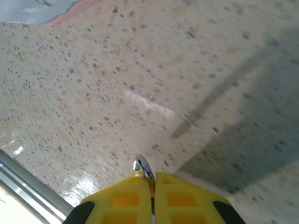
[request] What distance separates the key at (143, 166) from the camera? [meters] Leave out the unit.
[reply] 0.088
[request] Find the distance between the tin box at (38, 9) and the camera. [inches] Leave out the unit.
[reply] 3.2
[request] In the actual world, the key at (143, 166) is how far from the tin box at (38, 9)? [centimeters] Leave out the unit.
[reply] 8.7
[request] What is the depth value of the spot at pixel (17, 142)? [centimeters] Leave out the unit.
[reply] 18.7
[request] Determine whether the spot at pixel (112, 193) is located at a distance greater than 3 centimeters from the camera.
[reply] yes
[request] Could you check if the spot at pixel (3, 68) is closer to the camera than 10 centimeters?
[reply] no
